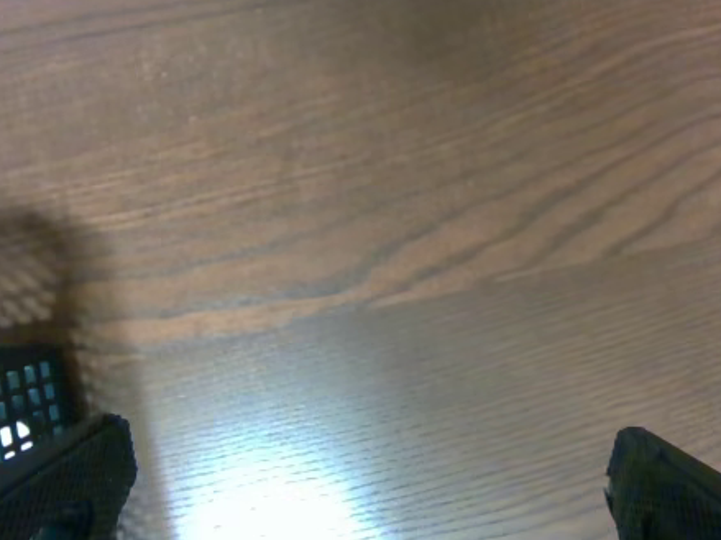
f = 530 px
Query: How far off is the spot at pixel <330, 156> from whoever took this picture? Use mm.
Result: About 319 millimetres
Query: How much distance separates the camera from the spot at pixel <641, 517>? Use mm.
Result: About 85 millimetres
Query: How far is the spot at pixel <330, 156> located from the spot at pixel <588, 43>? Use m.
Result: About 0.168 metres
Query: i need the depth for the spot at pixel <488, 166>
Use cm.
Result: About 31.6 centimetres
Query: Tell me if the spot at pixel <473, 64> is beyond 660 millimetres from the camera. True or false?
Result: False
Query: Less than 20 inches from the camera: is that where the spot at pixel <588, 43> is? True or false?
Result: True
